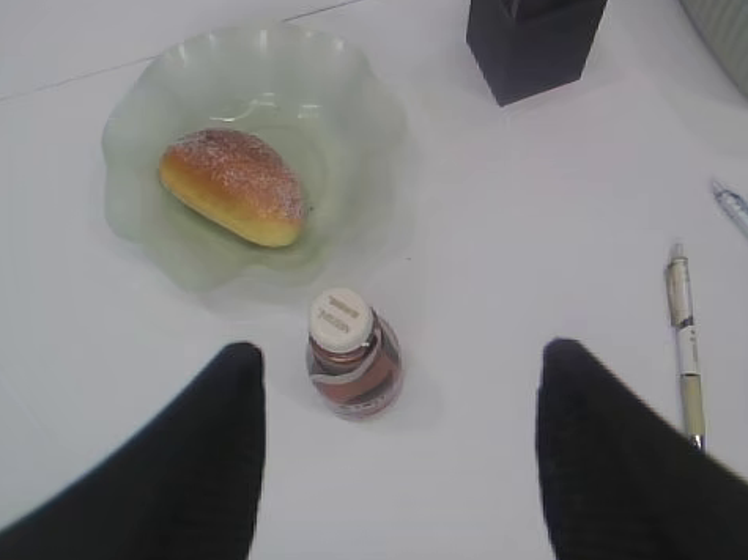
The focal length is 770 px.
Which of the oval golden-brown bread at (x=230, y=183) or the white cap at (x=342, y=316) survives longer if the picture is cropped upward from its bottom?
the oval golden-brown bread

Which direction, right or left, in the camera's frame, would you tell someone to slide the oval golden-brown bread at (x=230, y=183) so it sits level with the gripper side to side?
right

